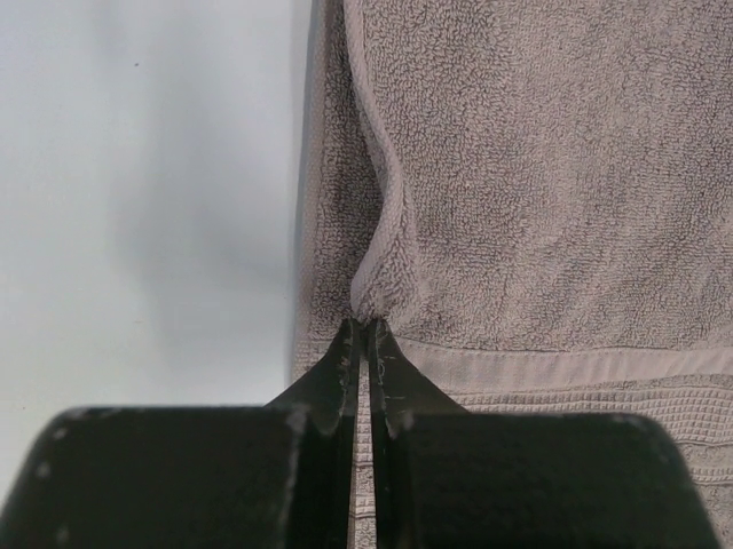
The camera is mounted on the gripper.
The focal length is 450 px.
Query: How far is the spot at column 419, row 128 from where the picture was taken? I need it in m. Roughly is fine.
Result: Its depth is about 0.15m.
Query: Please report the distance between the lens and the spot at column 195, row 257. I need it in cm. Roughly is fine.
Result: The depth is 14cm.
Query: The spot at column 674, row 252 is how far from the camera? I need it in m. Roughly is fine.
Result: Roughly 0.18m.
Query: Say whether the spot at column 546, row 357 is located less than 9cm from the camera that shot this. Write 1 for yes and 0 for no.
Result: 0
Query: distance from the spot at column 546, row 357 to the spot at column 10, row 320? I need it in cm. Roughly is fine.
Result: Looks like 19cm.
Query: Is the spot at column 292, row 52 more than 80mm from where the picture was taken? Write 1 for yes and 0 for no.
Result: 1
